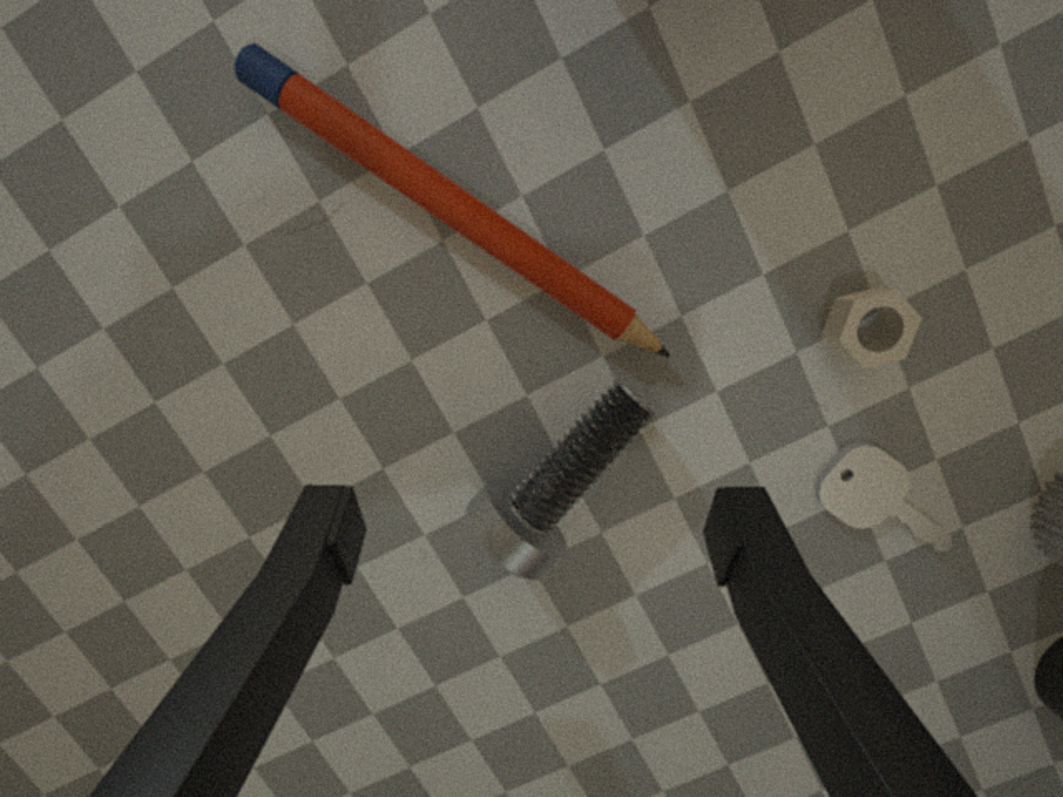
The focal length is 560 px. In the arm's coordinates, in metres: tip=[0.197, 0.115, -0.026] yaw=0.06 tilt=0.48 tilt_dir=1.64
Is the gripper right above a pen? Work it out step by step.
Pen: at (440, 196)
Spot straight below the gripper: (536, 435)
Offset right in the picture ≈ -0.025 m
Offset up in the picture ≈ 0.068 m
Picture right, in the arm's axes = (cos(yaw), sin(yaw)) = (cos(0.06), sin(0.06)) = (0.998, 0.060)
Picture up, in the arm's axes = (-sin(yaw), cos(yaw)) = (-0.060, 0.998)
Move = offset right * picture right + offset up * picture up = -0.025 * (0.998, 0.060) + 0.068 * (-0.060, 0.998) = (-0.029, 0.066) m
New position = tip + move = (0.197, 0.115) + (-0.029, 0.066) = (0.168, 0.181) m
Distance to move = sqrt((-0.029)^2 + 0.066^2) = 0.072 m
Lined up (within 0.02 m)? 0.072 >= 0.02, so no
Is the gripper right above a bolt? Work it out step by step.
Bolt: at (555, 487)
Spot straight below the gripper: (536, 435)
Offset right in the picture ≈ 0.006 m
Offset up in the picture ≈ -0.008 m
Picture right, in the arm's axes = (cos(yaw), sin(yaw)) = (cos(0.06), sin(0.06)) = (0.998, 0.060)
Picture up, in the arm's axes = (-sin(yaw), cos(yaw)) = (-0.060, 0.998)
Move = offset right * picture right + offset up * picture up = 0.006 * (0.998, 0.060) + (-0.008) * (-0.060, 0.998) = (0.006, -0.008) m
New position = tip + move = (0.197, 0.115) + (0.006, -0.008) = (0.203, 0.107) m
Distance to move = sqrt(0.006^2 + (-0.008)^2) = 0.010 m
Lined up (within 0.02 m)? 0.010 < 0.02, so yes
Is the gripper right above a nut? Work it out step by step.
Nut: at (889, 334)
Spot straight below the gripper: (536, 435)
Offset right in the picture ≈ 0.099 m
Offset up in the picture ≈ 0.032 m
Picture right, in the arm's axes = (cos(yaw), sin(yaw)) = (cos(0.06), sin(0.06)) = (0.998, 0.060)
Picture up, in the arm's axes = (-sin(yaw), cos(yaw)) = (-0.060, 0.998)
Move = offset right * picture right + offset up * picture up = 0.099 * (0.998, 0.060) + 0.032 * (-0.060, 0.998) = (0.097, 0.038) m
New position = tip + move = (0.197, 0.115) + (0.097, 0.038) = (0.294, 0.153) m
Distance to move = sqrt(0.097^2 + 0.038^2) = 0.104 m
Lined up (within 0.02 m)? 0.104 >= 0.02, so no
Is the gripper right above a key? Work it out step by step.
Key: at (872, 493)
Spot straight below the gripper: (536, 435)
Offset right in the picture ≈ 0.102 m
Offset up in the picture ≈ -0.017 m
Picture right, in the arm's axes = (cos(yaw), sin(yaw)) = (cos(0.06), sin(0.06)) = (0.998, 0.060)
Picture up, in the arm's axes = (-sin(yaw), cos(yaw)) = (-0.060, 0.998)
Move = offset right * picture right + offset up * picture up = 0.102 * (0.998, 0.060) + (-0.017) * (-0.060, 0.998) = (0.103, -0.011) m
New position = tip + move = (0.197, 0.115) + (0.103, -0.011) = (0.300, 0.104) m
Distance to move = sqrt(0.103^2 + (-0.011)^2) = 0.104 m
Lined up (within 0.02 m)? 0.104 >= 0.02, so no
